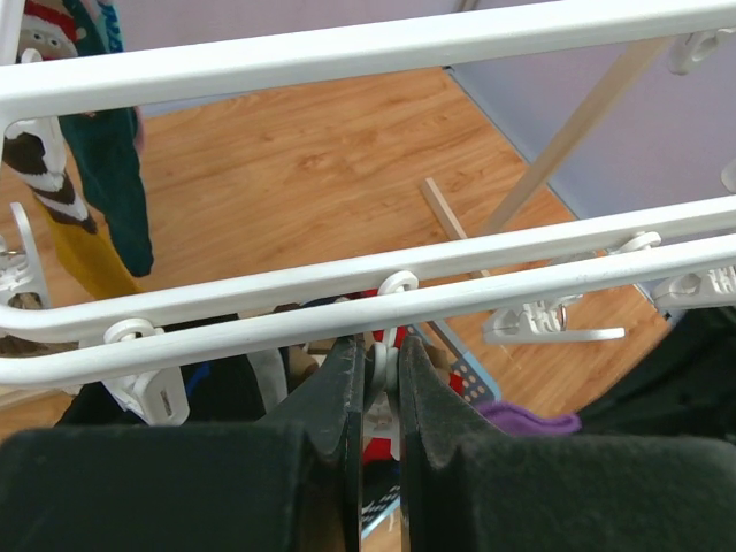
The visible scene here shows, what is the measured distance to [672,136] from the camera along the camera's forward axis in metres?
0.728

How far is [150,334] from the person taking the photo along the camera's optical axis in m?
0.123

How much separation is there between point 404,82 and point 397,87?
2.4cm

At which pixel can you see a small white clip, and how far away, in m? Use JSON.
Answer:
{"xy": [382, 366], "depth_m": 0.131}

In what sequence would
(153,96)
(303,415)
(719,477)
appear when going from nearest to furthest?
(719,477), (303,415), (153,96)

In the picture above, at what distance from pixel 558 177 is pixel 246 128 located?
1.858ft

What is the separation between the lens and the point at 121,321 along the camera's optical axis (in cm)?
12.1

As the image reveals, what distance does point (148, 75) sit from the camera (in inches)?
5.75

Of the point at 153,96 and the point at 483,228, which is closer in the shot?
the point at 153,96

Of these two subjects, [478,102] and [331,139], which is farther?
[478,102]

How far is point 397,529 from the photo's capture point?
20.24 inches

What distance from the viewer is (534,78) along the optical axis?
34.58 inches

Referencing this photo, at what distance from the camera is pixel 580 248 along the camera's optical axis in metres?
0.142

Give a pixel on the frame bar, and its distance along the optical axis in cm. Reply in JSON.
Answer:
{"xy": [350, 317], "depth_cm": 12.2}

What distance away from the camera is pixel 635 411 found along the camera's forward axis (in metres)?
0.283

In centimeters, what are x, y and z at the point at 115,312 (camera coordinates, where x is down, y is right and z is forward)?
(0.9, -6.0, 11.9)

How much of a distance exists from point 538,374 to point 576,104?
47.6 cm

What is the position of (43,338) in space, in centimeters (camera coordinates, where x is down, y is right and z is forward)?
(1.5, -7.7, 11.9)

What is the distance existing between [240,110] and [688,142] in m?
0.666
